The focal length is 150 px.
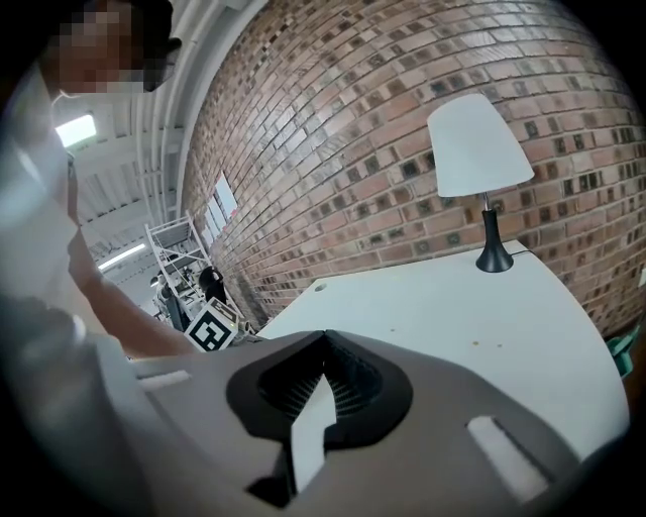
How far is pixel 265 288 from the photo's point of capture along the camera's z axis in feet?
3.887

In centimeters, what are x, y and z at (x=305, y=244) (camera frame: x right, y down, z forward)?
(-9.1, -5.7, 73.0)

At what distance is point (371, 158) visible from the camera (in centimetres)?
41.5

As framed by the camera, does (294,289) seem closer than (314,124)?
No

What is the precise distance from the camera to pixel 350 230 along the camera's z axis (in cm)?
56.7

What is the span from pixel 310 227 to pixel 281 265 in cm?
37.2

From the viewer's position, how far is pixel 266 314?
4.783 ft

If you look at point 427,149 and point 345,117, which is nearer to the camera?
point 427,149

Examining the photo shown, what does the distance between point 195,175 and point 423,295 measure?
2.036m

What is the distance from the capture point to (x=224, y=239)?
1288 millimetres

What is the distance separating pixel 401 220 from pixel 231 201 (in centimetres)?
107.0

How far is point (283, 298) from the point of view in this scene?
3.573 ft

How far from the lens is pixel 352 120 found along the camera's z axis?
1.266ft

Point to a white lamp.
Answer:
(476, 150)

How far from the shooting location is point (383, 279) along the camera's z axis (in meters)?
0.480

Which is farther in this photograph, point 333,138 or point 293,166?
point 293,166

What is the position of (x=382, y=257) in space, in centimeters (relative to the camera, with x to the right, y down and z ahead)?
(21.5, 0.5, 54.2)

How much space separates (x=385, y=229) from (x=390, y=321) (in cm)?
31.1
